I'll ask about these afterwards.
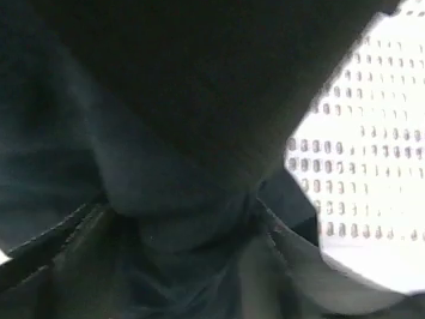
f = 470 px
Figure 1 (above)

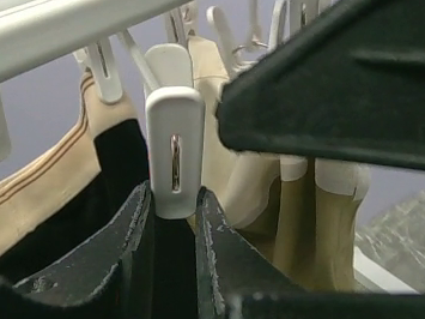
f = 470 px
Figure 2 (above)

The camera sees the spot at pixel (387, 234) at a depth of 72 cm.
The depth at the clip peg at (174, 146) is 12 cm.
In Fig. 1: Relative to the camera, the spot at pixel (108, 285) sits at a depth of 12 cm.
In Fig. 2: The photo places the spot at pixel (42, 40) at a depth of 11 cm.
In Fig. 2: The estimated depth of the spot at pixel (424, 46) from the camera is 10 cm.
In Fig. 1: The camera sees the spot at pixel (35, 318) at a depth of 7 cm.
